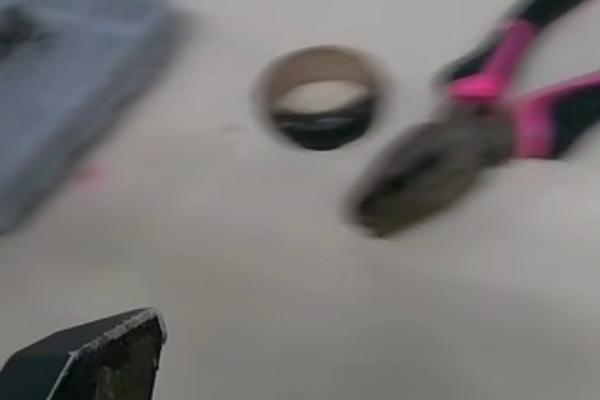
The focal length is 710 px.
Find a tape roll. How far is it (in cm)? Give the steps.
Pixel: (317, 130)
Endpoints: (257, 98), (382, 98)
Span in the image = 382 - 257 = 125 px
Real span ≈ 4.3 cm
Distance = focal length · real span / span in the image = 710 · 4.3 / 125 = 24.4 cm
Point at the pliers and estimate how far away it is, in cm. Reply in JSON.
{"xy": [437, 160], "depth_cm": 21.2}
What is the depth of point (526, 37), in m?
0.243
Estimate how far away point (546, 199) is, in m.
0.209
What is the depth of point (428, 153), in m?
0.211
